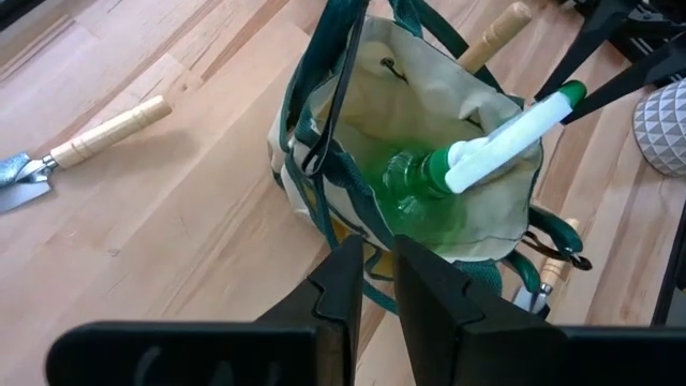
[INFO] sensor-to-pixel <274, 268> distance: 309 millimeters
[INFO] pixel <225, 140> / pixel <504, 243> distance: 245 millimeters
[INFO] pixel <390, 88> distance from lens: 259 millimeters
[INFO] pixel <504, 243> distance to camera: 211 millimeters
